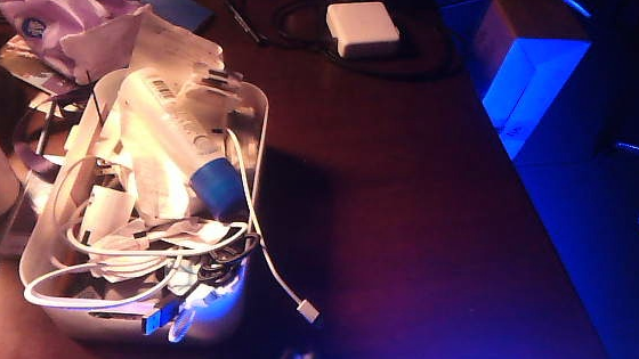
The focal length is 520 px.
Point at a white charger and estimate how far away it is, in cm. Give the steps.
Location: (363, 30)
Opposite edges: (330, 31), (396, 27)
Span in the image = sqrt((396 - 330)^2 + (31 - 27)^2) = 66 px
Real span ≈ 8.6 cm
Depth = focal length * real span / span in the image = 520 * 8.6 / 66 = 67.8 cm
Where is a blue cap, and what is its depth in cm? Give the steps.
Location: (217, 184)
Opposite edges: (203, 165), (238, 210)
Span in the image = sqrt((238 - 203)^2 + (210 - 165)^2) = 57 px
Real span ≈ 4.7 cm
Depth = focal length * real span / span in the image = 520 * 4.7 / 57 = 42.9 cm
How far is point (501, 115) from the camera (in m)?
0.820
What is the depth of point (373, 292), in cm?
47.3
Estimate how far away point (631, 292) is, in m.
1.404
